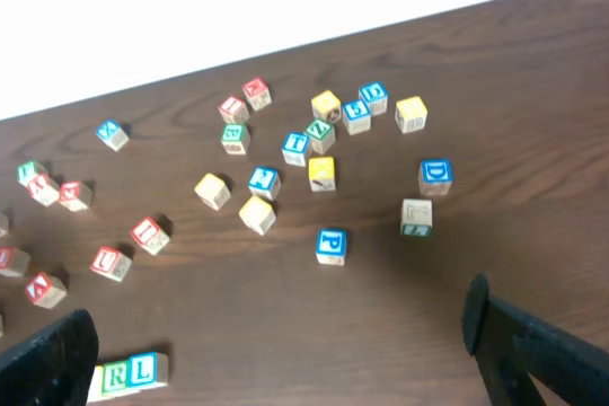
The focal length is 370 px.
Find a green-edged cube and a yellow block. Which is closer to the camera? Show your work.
Green-edged cube: at (236, 135), depth ≈ 50.1 cm
Yellow block: at (320, 167), depth ≈ 44.7 cm
Compare the depths: 44.7 < 50.1
Closer to the camera: yellow block
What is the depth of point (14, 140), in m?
0.642
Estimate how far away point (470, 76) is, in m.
0.508
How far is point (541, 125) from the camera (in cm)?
44.9
